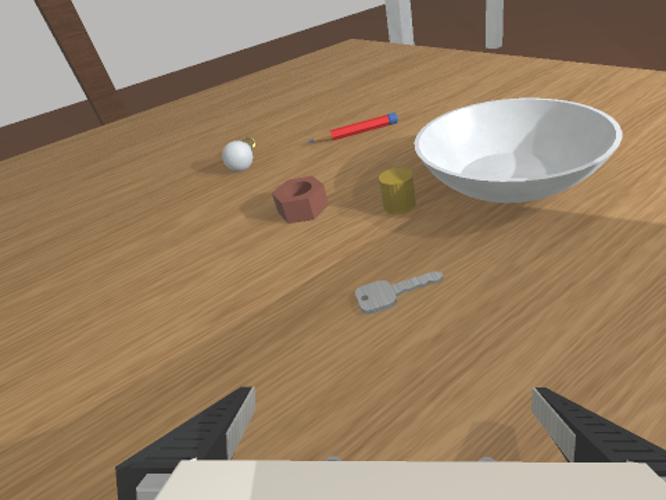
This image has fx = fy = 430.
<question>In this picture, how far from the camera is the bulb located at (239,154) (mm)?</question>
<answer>369 mm</answer>
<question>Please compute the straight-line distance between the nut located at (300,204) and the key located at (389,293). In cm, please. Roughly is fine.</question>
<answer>10 cm</answer>
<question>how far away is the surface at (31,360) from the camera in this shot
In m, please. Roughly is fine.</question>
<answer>0.24 m</answer>
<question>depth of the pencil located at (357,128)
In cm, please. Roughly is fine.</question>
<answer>39 cm</answer>
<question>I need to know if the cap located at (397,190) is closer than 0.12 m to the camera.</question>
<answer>no</answer>
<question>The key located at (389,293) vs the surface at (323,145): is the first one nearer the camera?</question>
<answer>yes</answer>
